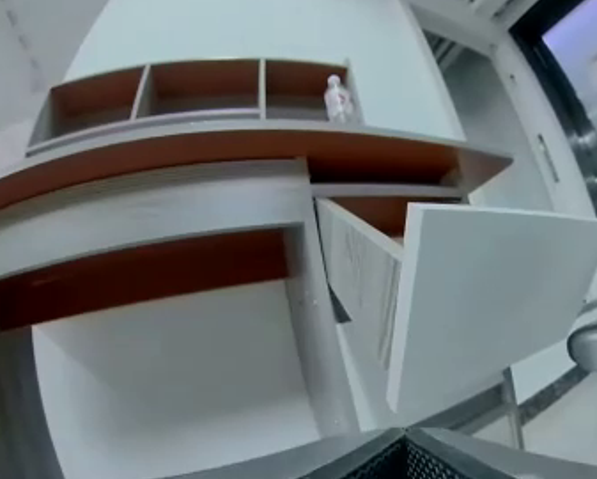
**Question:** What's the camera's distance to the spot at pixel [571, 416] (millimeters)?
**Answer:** 446 millimeters

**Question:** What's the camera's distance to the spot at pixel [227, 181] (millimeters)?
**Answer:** 275 millimeters

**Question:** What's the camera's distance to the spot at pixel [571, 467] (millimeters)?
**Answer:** 30 millimeters

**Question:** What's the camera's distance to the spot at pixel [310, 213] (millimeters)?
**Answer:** 273 millimeters

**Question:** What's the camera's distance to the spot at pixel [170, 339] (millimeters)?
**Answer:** 577 millimeters

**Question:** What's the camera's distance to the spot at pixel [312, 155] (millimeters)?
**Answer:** 293 millimeters

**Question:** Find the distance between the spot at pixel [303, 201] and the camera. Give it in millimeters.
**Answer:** 277 millimeters

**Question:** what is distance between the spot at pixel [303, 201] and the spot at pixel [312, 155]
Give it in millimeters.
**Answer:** 54 millimeters

